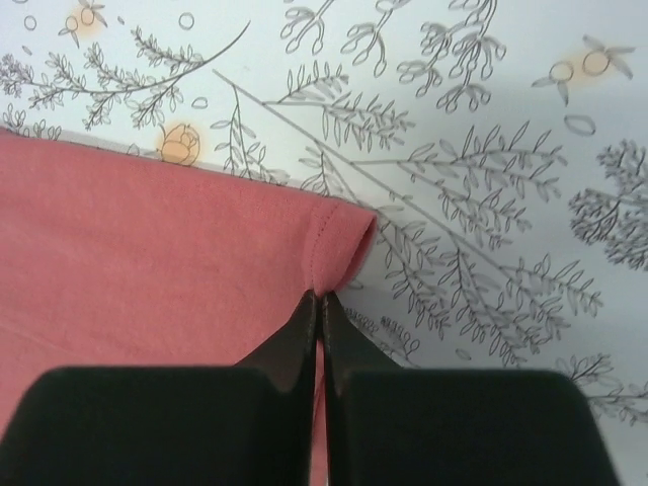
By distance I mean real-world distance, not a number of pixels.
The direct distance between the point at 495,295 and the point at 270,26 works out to 12 centimeters.
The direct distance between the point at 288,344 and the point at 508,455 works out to 7 centimeters.
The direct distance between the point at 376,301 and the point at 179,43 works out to 12 centimeters.
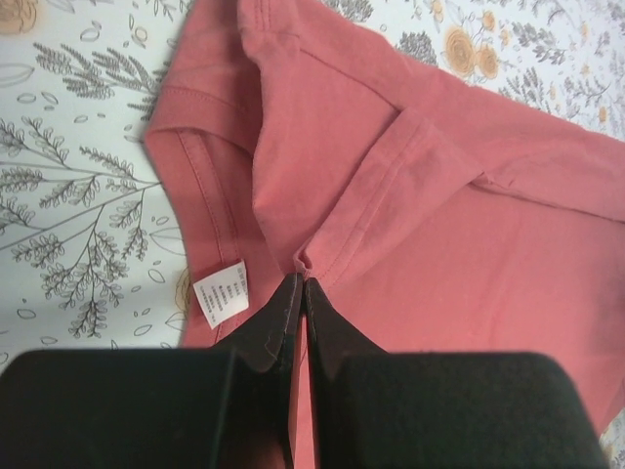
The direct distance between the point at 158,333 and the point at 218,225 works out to 6 centimeters.
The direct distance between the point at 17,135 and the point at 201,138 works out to 8 centimeters.
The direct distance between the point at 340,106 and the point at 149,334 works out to 17 centimeters.
